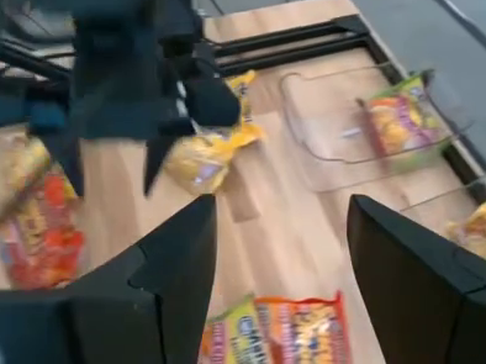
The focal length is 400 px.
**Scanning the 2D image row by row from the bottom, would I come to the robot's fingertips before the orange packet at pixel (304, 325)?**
no

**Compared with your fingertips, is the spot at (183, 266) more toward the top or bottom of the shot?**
bottom

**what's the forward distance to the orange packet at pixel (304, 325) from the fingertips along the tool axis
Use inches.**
10.4 inches

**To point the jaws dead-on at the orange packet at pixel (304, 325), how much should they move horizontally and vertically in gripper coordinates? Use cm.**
right by 5.5 centimetres, then down by 30.5 centimetres

